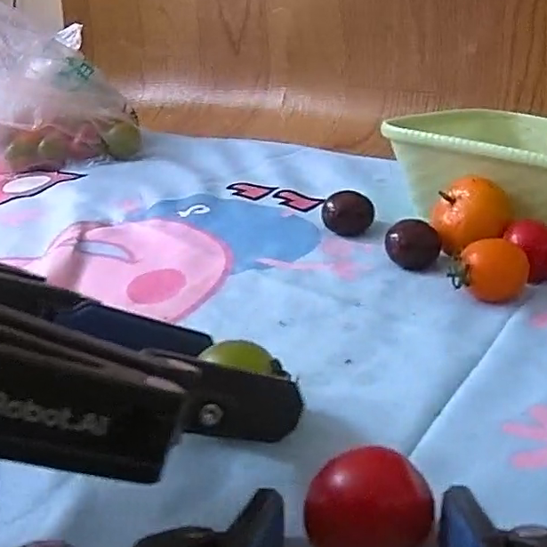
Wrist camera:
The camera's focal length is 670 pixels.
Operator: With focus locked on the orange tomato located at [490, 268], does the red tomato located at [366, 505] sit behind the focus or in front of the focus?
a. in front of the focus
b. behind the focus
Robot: a
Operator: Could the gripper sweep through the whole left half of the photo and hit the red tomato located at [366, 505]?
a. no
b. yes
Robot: a
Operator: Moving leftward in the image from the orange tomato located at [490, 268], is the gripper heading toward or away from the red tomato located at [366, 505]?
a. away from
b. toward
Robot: b
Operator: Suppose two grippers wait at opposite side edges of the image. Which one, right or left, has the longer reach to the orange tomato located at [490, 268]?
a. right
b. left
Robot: b
